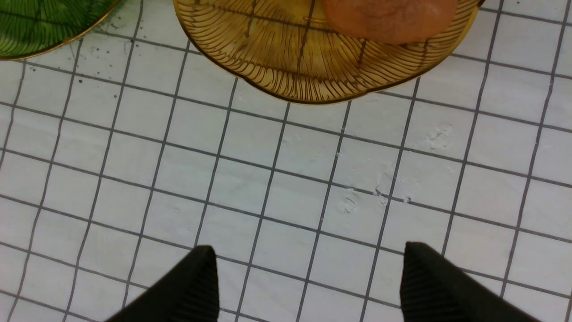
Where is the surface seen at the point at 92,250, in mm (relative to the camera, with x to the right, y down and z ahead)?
(-174, 71, 350)

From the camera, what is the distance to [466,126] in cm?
32.0

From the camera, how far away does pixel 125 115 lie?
0.35 meters

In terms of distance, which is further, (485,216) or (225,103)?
(225,103)

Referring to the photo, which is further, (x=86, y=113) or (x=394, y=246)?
(x=86, y=113)

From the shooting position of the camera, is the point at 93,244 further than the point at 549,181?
Yes

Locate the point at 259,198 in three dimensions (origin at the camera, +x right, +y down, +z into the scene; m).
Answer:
(-0.029, 0.025, 0.336)

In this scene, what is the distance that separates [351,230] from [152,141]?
18.4 centimetres

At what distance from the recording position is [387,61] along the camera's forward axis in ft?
1.05

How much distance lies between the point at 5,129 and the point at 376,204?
1.094 feet

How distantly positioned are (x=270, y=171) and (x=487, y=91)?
0.601ft

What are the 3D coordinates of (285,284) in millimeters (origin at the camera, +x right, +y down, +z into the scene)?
(-7, 95, 330)

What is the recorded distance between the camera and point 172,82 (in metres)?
0.35

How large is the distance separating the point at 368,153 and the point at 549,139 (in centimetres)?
13.7

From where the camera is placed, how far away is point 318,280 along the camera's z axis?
32.7 centimetres

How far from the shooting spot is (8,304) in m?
0.36

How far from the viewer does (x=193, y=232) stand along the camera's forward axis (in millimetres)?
341

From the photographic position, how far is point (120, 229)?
0.35m

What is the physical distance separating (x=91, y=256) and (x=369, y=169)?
9.74 inches

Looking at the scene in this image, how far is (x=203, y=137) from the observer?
344 mm

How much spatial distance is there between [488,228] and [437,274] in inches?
9.90
